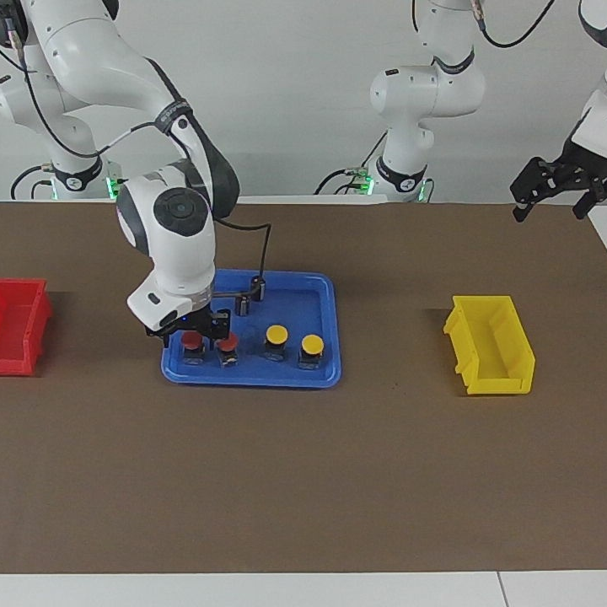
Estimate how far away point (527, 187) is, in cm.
68.1
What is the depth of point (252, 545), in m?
0.81
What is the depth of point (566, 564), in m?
0.80
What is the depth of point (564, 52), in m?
1.62
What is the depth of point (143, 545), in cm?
80.5
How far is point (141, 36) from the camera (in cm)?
153.2
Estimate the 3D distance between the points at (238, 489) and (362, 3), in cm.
136.9
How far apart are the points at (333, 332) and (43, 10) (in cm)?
71.0
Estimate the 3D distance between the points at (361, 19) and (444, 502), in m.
1.33
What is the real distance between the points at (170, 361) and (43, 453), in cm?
26.7
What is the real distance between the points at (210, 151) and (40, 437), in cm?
56.6
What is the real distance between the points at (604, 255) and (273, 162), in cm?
111.8
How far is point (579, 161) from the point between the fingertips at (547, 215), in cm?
12.8
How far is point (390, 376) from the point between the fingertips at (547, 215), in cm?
38.7
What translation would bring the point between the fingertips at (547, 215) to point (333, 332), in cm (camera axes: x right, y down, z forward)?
-26.4, 18.5, 25.8
